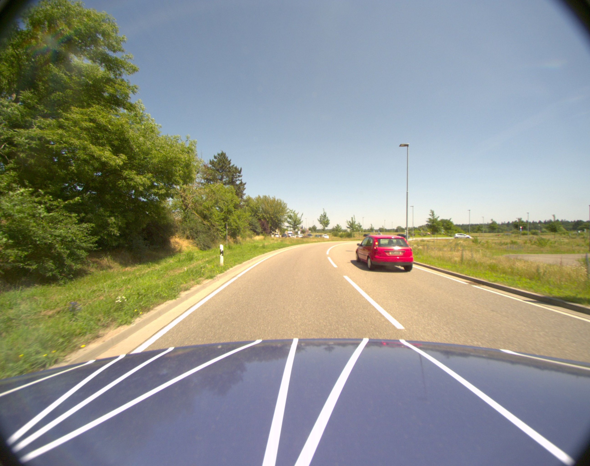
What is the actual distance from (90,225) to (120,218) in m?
1.24

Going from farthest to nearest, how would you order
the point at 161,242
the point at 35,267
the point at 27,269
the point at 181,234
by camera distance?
the point at 181,234 > the point at 161,242 > the point at 35,267 > the point at 27,269

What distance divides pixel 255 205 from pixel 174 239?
4622 cm

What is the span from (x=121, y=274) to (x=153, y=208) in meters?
3.09

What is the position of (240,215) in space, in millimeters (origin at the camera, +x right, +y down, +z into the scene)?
(-6761, -2380, 25086)

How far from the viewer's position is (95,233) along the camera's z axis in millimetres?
8611

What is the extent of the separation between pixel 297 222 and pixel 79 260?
29.4 metres

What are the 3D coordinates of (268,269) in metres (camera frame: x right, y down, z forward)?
(-1.33, 1.59, 9.78)

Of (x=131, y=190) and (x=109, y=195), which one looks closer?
(x=131, y=190)

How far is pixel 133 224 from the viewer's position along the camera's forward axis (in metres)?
11.0

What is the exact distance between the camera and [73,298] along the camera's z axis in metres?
5.83

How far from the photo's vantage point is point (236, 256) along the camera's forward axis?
13.6 m

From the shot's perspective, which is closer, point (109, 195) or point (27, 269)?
point (27, 269)

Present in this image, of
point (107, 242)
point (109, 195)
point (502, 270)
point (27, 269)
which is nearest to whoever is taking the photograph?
point (27, 269)

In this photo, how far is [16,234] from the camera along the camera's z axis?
18.9ft

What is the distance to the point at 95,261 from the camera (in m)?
9.03

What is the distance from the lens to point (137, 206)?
9.31 meters

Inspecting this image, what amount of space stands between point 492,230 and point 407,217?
55.1 metres

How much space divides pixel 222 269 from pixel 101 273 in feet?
16.8

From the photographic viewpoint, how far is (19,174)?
8.56 metres

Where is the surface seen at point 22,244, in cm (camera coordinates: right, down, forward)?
(-800, 28, 606)

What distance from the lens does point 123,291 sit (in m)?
5.82

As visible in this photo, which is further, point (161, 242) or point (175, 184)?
point (161, 242)
